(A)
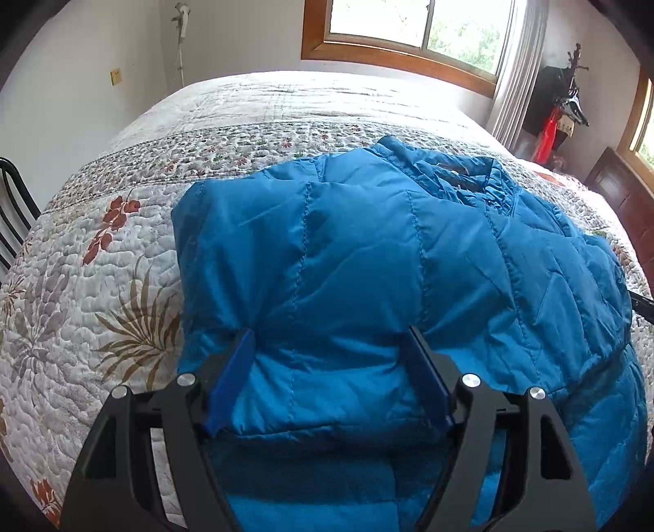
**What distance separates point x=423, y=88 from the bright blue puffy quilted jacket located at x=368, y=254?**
981mm

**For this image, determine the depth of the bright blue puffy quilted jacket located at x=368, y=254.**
118mm

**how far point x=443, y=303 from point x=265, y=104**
512mm

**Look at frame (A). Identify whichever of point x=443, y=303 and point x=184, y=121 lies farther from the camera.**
point x=184, y=121

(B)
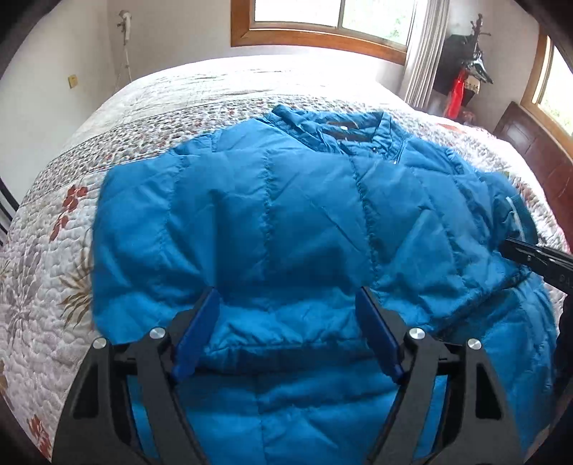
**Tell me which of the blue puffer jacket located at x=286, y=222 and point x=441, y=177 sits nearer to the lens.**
the blue puffer jacket located at x=286, y=222

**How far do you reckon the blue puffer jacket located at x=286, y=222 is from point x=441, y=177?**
166mm

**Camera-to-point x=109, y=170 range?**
132mm

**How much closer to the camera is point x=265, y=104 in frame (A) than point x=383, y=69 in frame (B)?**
953mm

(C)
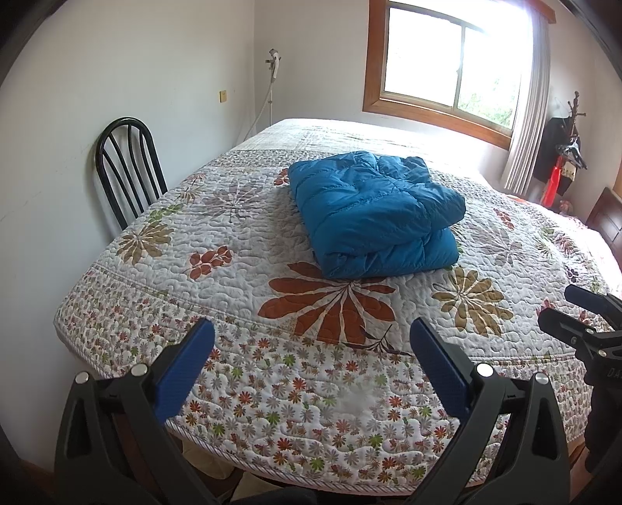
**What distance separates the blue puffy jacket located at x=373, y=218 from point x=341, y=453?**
262mm

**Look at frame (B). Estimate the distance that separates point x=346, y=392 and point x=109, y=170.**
228mm

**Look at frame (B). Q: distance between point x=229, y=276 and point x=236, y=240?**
21mm

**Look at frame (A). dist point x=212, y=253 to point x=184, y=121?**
470mm

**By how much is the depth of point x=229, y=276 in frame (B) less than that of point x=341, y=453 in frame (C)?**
48mm

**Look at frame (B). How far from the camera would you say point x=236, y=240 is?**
120mm

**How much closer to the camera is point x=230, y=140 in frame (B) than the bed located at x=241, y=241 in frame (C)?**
177mm

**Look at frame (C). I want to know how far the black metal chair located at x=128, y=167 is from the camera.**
807mm

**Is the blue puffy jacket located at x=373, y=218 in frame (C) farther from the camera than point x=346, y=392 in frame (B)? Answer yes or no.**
yes

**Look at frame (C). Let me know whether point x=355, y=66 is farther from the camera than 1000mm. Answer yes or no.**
yes

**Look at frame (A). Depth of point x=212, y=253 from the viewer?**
110mm

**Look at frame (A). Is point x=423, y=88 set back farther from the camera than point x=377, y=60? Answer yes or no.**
no

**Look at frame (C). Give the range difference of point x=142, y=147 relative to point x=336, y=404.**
638mm

